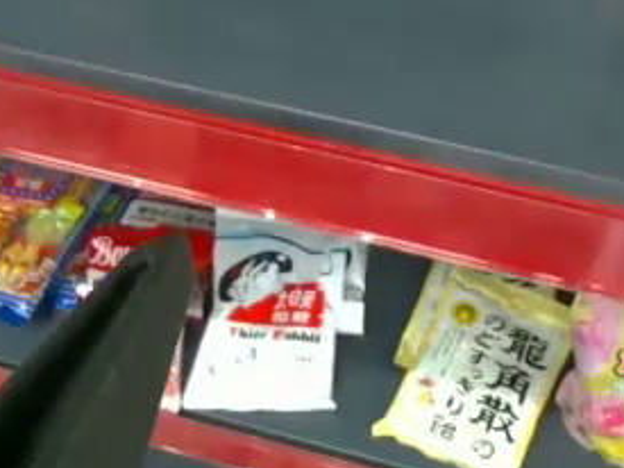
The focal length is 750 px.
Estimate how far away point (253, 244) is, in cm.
71.4
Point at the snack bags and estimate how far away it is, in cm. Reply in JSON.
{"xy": [479, 385], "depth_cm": 67.7}
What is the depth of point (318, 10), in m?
0.343
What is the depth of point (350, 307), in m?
0.702
